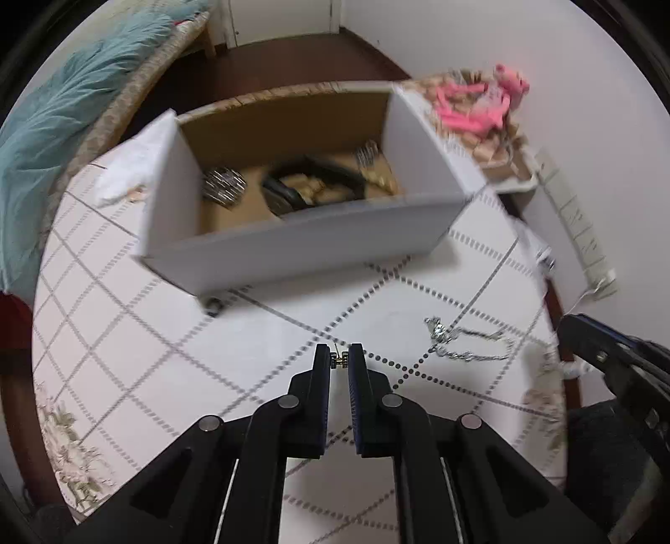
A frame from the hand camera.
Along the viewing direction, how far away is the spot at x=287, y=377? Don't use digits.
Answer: Fifteen centimetres
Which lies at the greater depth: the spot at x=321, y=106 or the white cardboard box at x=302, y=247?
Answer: The spot at x=321, y=106
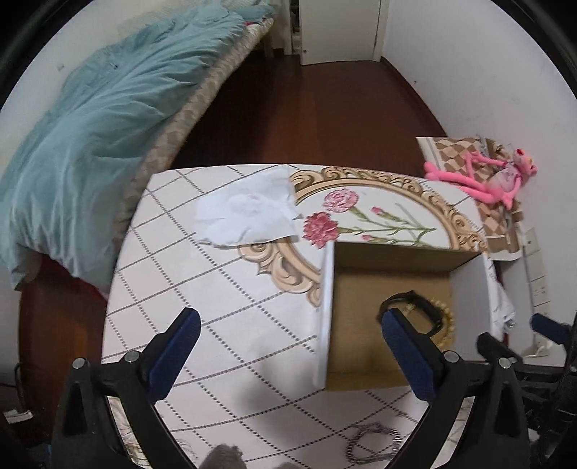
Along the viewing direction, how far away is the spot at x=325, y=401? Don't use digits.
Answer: Nineteen centimetres
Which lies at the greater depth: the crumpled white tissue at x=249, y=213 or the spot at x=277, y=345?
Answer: The crumpled white tissue at x=249, y=213
